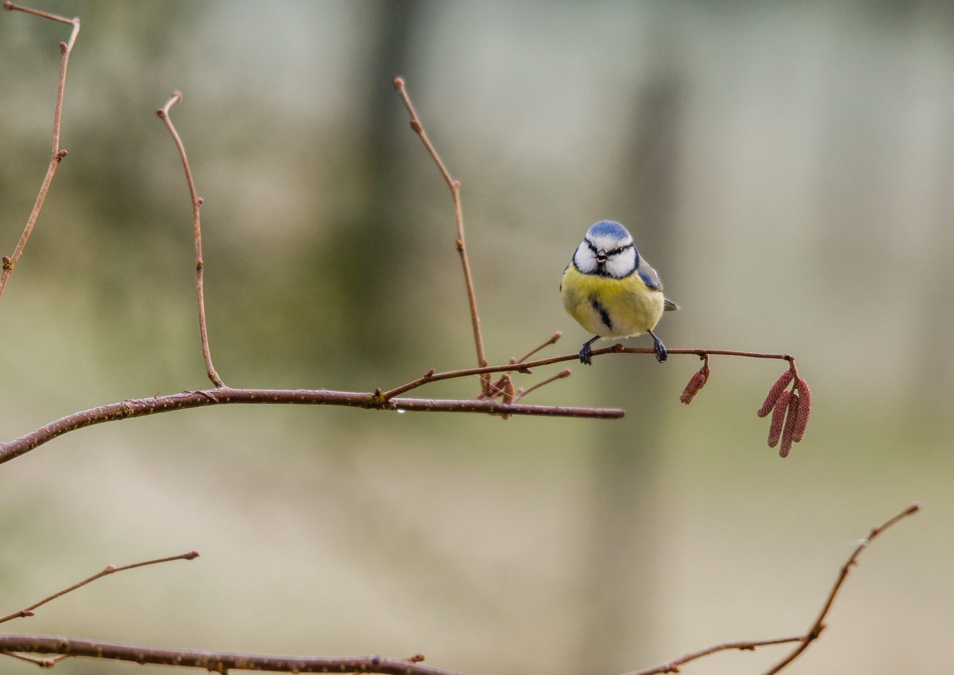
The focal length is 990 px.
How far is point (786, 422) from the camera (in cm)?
40.3
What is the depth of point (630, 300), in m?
0.59
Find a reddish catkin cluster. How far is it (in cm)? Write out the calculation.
Pixel: (787, 412)
Endpoints: (781, 456), (792, 370)
Size in pixels = sqrt((792 - 781)**2 + (456 - 370)**2) = 87 px
True size ~ 3.5 cm
Depth = focal length * true size / size in pixels = 990 * 3.5 / 87 = 39.8 cm
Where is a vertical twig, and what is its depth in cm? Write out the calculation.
Pixel: (460, 229)
Endpoints: (399, 77), (489, 392)
Size in pixels = sqrt((489 - 399)**2 + (392 - 77)**2) = 328 px
True size ~ 14.9 cm
Depth = focal length * true size / size in pixels = 990 * 14.9 / 328 = 45.0 cm
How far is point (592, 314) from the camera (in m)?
0.60
